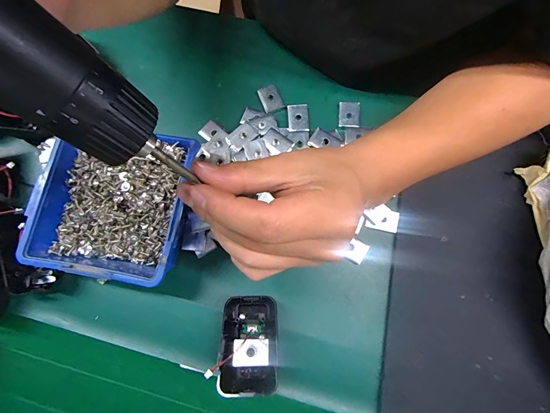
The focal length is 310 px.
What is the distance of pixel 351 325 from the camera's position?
26.5 cm

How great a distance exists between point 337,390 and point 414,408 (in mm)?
61

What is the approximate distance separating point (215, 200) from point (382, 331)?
0.647ft

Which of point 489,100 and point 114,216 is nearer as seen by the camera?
point 489,100

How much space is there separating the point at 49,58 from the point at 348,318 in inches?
10.19

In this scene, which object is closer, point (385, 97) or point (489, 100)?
point (489, 100)

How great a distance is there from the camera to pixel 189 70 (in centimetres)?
32.8

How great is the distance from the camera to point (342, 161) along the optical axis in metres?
0.19

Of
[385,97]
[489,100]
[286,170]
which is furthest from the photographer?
[385,97]

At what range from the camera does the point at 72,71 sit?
10.3 centimetres

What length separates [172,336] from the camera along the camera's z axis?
0.866ft

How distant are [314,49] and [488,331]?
0.965ft

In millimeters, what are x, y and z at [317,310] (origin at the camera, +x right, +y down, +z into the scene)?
(37, 91, 272)

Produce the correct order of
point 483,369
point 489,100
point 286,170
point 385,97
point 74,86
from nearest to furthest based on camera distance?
point 74,86 < point 286,170 < point 489,100 < point 483,369 < point 385,97

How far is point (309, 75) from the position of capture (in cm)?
32.6

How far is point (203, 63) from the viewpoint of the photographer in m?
0.33

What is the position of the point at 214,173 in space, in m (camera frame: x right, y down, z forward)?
(-0.033, -0.018, 0.168)

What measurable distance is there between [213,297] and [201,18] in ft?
0.96

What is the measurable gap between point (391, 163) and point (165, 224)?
180mm

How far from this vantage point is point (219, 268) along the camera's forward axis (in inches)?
11.07

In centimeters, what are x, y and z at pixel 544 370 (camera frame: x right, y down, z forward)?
(21.9, 13.3, 25.2)

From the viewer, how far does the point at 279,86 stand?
31.6 centimetres

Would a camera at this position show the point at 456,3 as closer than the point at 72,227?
Yes
